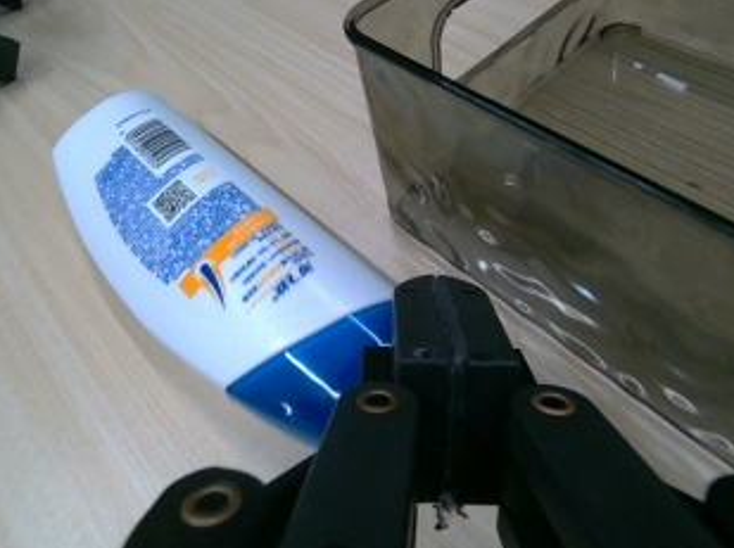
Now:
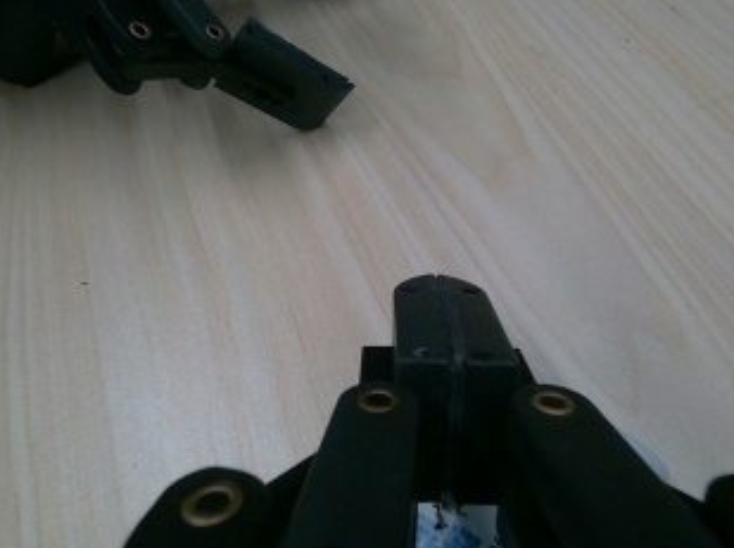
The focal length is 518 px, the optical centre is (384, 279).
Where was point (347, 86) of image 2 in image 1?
[15, 44]
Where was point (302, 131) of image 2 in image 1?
[1, 85]
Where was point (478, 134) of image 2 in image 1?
[116, 54]
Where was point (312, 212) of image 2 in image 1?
[12, 124]
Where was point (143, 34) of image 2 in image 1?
moved
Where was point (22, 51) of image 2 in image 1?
out of view
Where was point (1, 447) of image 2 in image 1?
out of view
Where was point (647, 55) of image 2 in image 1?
out of view
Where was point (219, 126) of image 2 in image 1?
out of view
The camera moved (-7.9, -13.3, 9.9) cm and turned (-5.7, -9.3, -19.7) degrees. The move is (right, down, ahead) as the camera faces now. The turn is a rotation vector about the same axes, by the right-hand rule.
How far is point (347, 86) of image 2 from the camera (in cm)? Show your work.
Match in image 1: (15, 44)
Lens distortion: small
Corrected for the turn = (15, 44) rotated by (5.7, 9.3, 19.7) degrees = (213, -94)
Disparity in y = -94 - 86 = -180 px
Pixels from centre = -94 - 279 = -373 px
Depth = (focal length * move down - pixels from centre * move ahead) / disparity = (518 * (-13.3) - (-373) * 9.9) / (-180) = (-6889.4 - (-3692.7)) / (-180) = -3196.7 / (-180) = 17.8 cm
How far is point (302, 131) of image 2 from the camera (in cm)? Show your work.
Match in image 1: (1, 85)
Lens distortion: small
Corrected for the turn = (1, 85) rotated by (5.7, 9.3, 19.7) degrees = (190, -57)
Disparity in y = -57 - 131 = -188 px
Pixels from centre = -57 - 279 = -336 px
Depth = (focal length * move down - pixels from centre * move ahead) / disparity = (518 * (-13.3) - (-336) * 9.9) / (-188) = (-6889.4 - (-3326.4)) / (-188) = -3563 / (-188) = 19.0 cm
